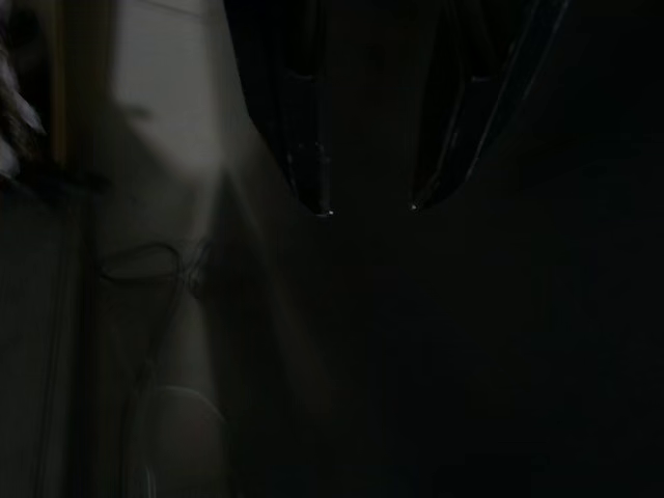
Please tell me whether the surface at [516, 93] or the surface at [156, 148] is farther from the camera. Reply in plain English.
Between the surface at [516, 93] and the surface at [156, 148], the object deeper in the scene is the surface at [156, 148].
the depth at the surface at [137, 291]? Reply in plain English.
In this image, the depth of the surface at [137, 291] is roughly 750 mm.
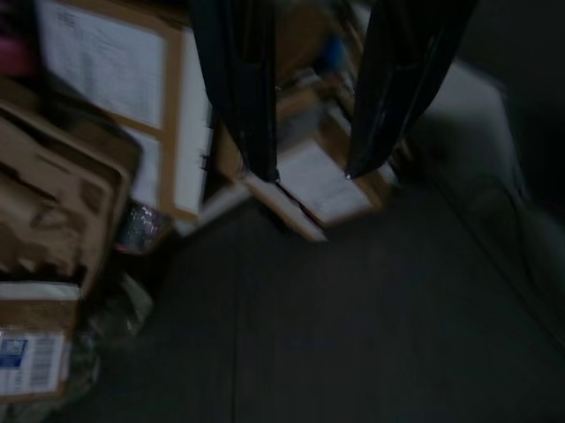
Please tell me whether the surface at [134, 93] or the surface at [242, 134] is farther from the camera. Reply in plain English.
Between the surface at [134, 93] and the surface at [242, 134], the object deeper in the scene is the surface at [134, 93].
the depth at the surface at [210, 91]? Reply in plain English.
In this image, the depth of the surface at [210, 91] is roughly 75 mm.
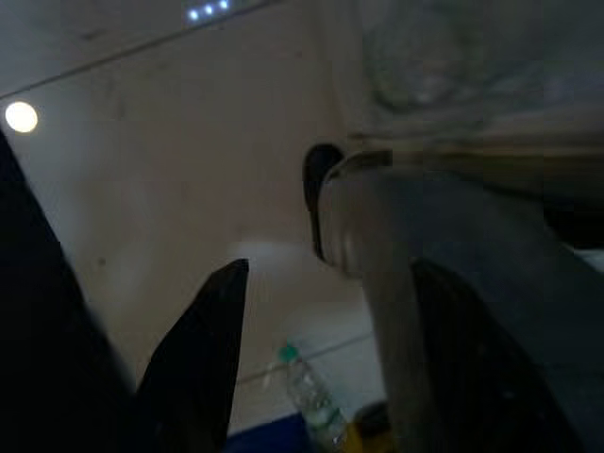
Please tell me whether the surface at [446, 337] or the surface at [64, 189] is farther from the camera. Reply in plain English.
Between the surface at [446, 337] and the surface at [64, 189], the object deeper in the scene is the surface at [64, 189].
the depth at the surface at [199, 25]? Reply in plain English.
In this image, the depth of the surface at [199, 25] is roughly 548 mm.
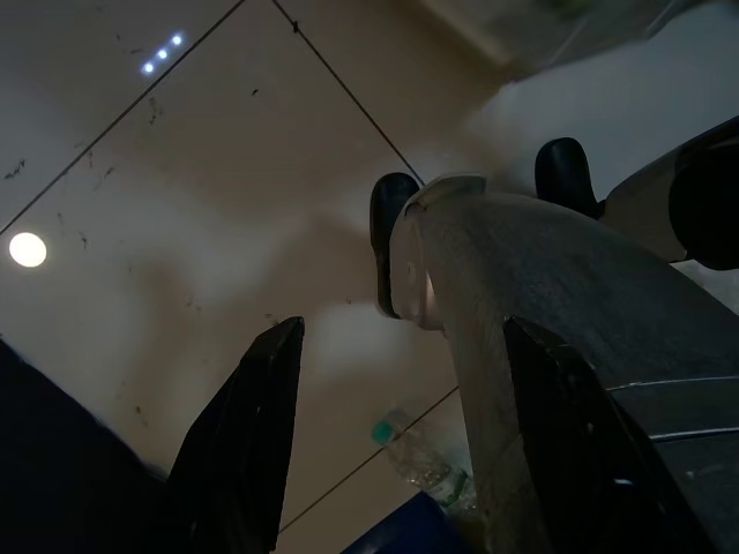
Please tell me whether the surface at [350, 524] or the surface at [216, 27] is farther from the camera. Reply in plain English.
Between the surface at [350, 524] and the surface at [216, 27], the object deeper in the scene is the surface at [350, 524].
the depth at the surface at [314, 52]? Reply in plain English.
In this image, the depth of the surface at [314, 52] is roughly 552 mm.
